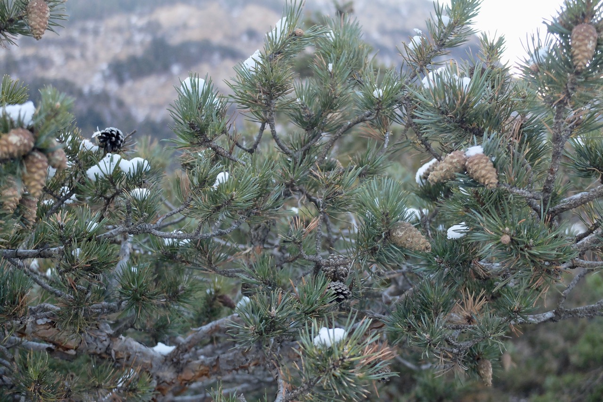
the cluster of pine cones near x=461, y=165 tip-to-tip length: 8.1cm
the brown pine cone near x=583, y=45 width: 2.7cm
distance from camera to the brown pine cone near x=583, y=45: 55.7cm
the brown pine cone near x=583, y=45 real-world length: 5.4cm
